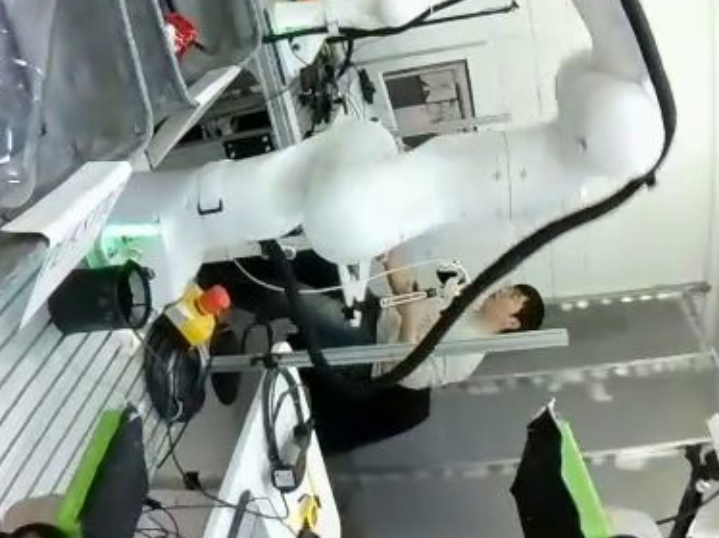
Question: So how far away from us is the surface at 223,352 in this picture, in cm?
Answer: 124.9 centimetres.

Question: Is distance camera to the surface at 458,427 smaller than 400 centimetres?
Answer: Yes.

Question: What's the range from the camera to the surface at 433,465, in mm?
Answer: 3129 millimetres.

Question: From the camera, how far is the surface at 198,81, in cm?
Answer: 74.4 centimetres.

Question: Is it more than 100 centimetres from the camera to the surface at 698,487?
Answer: No.

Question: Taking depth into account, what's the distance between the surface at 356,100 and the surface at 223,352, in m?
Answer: 1.565 metres.

